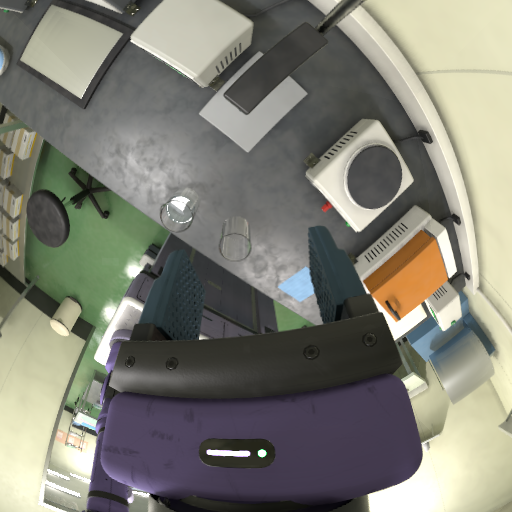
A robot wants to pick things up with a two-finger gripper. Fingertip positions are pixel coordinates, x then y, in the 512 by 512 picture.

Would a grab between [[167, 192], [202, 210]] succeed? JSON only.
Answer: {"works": true}

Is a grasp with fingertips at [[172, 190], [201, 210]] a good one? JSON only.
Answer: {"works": true}

